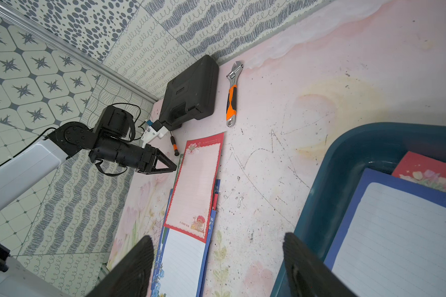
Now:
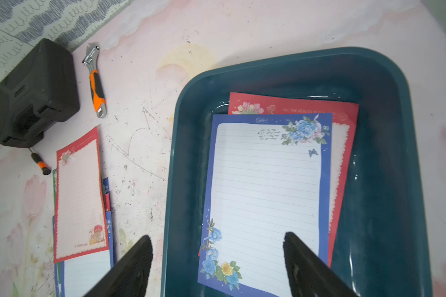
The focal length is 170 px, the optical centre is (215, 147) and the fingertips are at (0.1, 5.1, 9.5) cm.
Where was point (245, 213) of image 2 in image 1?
out of view
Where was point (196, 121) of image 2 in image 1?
[341, 168]
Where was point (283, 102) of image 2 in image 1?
out of view
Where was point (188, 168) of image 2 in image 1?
[320, 218]
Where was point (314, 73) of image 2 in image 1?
out of view
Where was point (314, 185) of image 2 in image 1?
out of view
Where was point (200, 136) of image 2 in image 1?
[340, 186]
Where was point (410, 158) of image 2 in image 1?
out of view
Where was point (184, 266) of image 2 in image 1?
out of view
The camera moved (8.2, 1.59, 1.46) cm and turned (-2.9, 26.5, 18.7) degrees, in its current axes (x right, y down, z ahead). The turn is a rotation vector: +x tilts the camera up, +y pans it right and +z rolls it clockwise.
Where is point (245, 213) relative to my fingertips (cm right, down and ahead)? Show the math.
Match in image 1: out of view, so can't triangulate
Estimated depth: about 24.7 cm
Right of the camera: about 4.3 cm
Down from the camera: about 9.0 cm
Offset = (right, down, depth) - fingertips = (4.3, 9.0, 24.7) - (0.1, 5.1, 9.5) = (4.2, 3.9, 15.2) cm
Would closing now pinch that exact spot? no
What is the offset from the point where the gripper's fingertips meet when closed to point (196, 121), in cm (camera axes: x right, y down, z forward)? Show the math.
Match in image 1: (341, 168)
Lens distortion: small
Corrected for the turn = (341, 168) rotated by (2.9, -26.5, -18.7) degrees = (245, 134)
Shift in x = 245 - 196 = 49 px
Pixels from centre = 245 - 215 = 30 px
Depth = (focal length * move right - pixels from centre * move ahead) / shift = (170 * 8.2 - 30 * 1.46) / 49 = (1394 - 43.8) / 49 = 1350.2 / 49 = 27.6 cm
Right of the camera: about -3.1 cm
Down from the camera: about -3.9 cm
Offset = (right, down, depth) - fingertips = (-3.1, -3.9, 27.6) - (0.1, 5.1, 9.5) = (-3.2, -9.0, 18.1) cm
Would closing now pinch that exact spot? no
